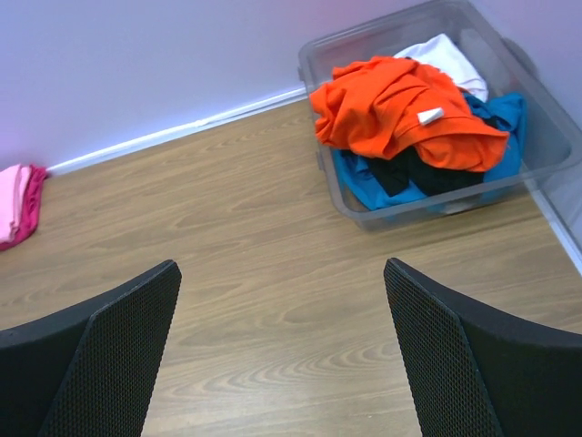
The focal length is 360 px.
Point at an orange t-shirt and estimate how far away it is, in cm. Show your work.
Pixel: (368, 108)
Edge pixels: (310, 96), (483, 122)
Apparent size = sqrt((483 - 310)**2 + (122 - 96)**2) = 175 px
Actual size ~ 22.2 cm
Distance from the camera = focal length * actual size / apparent size = 360 * 22.2 / 175 = 45.7 cm
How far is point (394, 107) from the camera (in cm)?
43.3
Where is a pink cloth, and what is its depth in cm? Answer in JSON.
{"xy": [31, 204], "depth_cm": 77.3}
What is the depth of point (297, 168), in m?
0.64
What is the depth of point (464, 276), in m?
0.46
